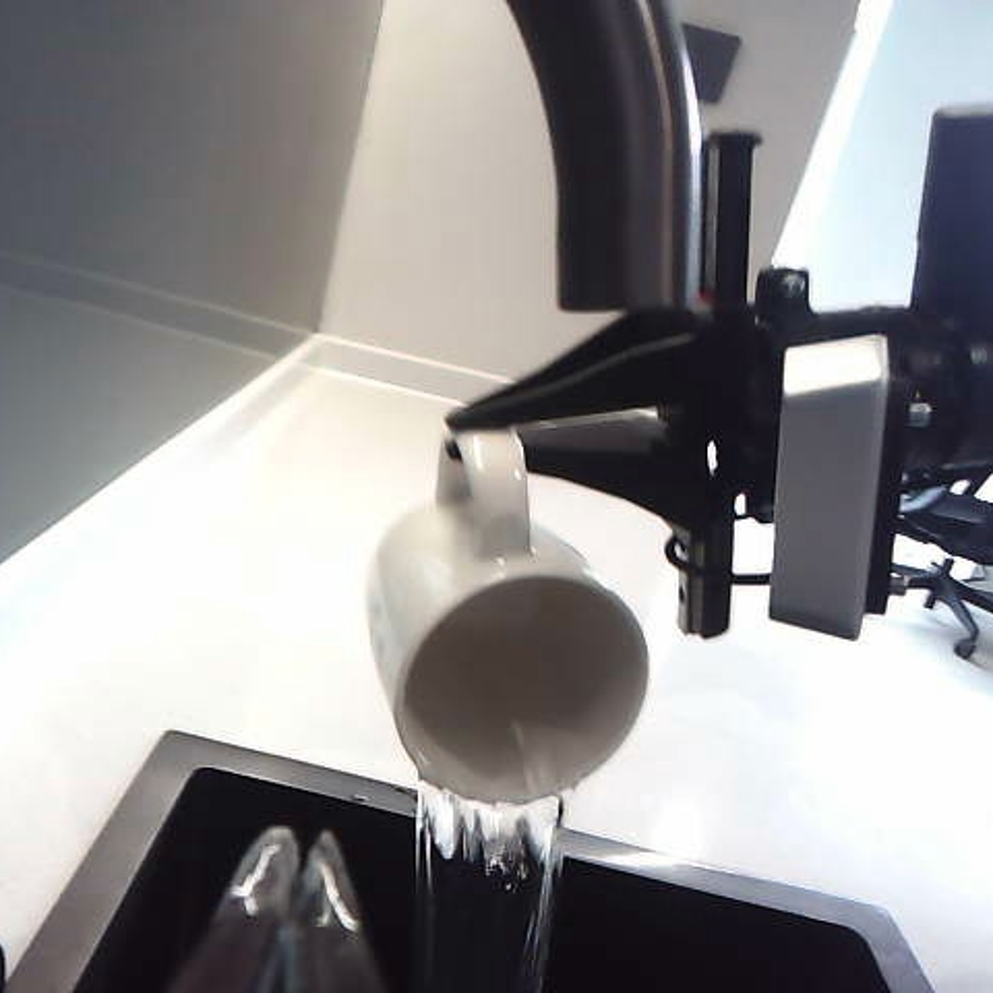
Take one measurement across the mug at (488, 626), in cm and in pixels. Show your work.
Actual span ≈ 7.9 cm
Edges: (385, 694), (584, 563)
Apparent span = √((584 − 385)² + (694 − 563)²) = 238 px
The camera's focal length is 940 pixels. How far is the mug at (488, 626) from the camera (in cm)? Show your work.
Distance = focal length × actual span / apparent span = 940 × 7.9 / 238 = 31.2 cm
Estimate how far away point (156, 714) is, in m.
0.528
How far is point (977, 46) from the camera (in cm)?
321.1
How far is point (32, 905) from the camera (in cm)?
38.8
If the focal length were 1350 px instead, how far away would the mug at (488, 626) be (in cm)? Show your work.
Distance = focal length × actual span / apparent span = 1350 × 7.9 / 238 = 44.8 cm
